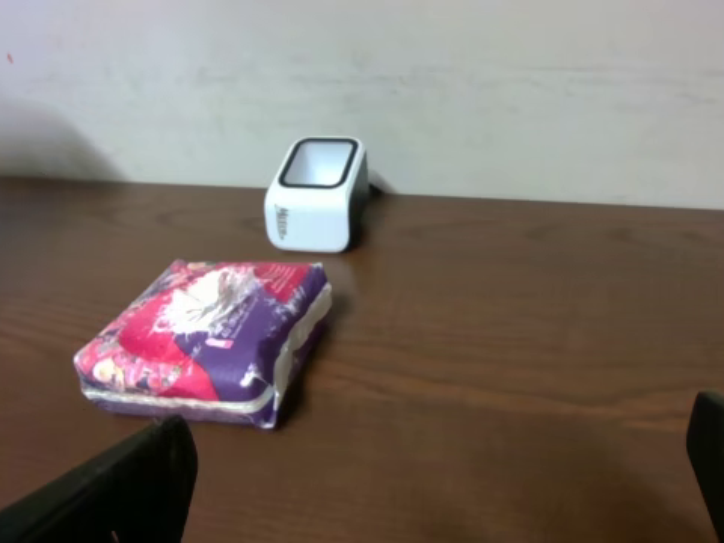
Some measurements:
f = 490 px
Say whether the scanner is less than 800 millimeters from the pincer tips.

Yes

